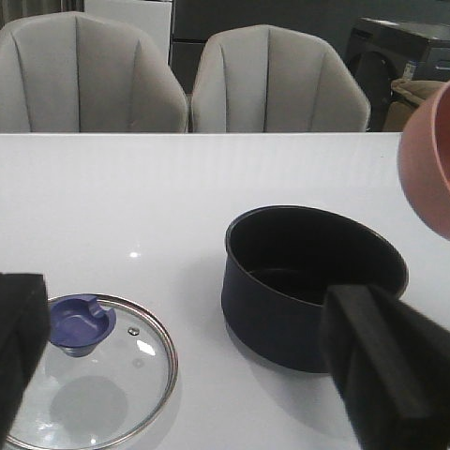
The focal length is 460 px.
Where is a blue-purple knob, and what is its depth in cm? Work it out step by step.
Location: (81, 323)
Edge pixels: (82, 294), (82, 355)
Apparent span = 355 - 294 = 61 px
True span ≈ 5.4 cm
Distance = focal length · true span / apparent span = 460 · 5.4 / 61 = 40.7 cm
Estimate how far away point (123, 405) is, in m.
0.382
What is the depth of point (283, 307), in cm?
38.6
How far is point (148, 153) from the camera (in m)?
0.839
